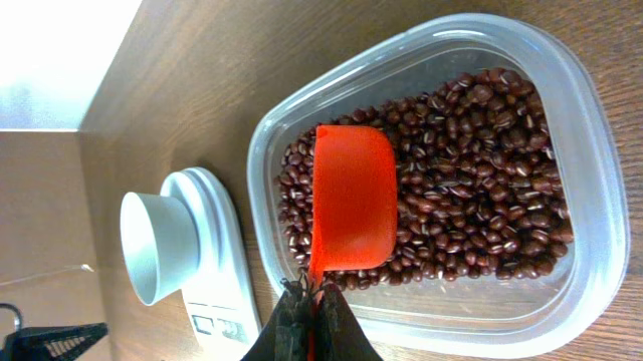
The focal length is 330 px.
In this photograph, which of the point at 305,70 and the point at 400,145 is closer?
the point at 400,145

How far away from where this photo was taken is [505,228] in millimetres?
135

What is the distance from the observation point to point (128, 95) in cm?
60.6

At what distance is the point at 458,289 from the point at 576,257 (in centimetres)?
5.9

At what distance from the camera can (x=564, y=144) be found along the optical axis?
8.7cm

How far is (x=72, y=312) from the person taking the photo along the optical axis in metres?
0.942

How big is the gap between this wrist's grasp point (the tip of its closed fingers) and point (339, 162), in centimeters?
5.0

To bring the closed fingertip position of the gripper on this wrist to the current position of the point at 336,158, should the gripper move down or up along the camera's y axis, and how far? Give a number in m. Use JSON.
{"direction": "up", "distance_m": 0.043}

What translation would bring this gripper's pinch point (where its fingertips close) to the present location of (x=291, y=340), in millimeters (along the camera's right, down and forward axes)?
(-5, -4, -34)

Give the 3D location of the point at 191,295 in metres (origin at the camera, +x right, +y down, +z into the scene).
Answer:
(-0.163, 0.148, 0.414)

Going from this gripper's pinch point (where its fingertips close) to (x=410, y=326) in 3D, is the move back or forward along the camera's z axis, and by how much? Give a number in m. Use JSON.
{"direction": "forward", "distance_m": 0.036}

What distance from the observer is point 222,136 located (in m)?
0.366

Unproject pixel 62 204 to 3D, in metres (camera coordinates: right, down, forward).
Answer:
(-0.753, 0.072, 0.950)

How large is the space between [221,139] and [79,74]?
20.91 inches

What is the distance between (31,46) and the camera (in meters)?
0.563

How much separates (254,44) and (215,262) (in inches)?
8.65

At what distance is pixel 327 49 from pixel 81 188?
3.440 feet

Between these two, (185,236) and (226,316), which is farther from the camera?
(226,316)

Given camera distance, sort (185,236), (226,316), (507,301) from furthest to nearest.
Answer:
(226,316)
(185,236)
(507,301)

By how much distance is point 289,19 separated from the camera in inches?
10.57

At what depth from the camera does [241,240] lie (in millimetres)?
342

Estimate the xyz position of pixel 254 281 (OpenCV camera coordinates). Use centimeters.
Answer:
(-6.7, 10.7, 34.2)

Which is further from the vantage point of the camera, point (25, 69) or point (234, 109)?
point (25, 69)

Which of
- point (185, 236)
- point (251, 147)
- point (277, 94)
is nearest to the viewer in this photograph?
point (251, 147)

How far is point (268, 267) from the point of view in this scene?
18.8cm

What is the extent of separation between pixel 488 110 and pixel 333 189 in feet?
0.243

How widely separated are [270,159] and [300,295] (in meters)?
0.121
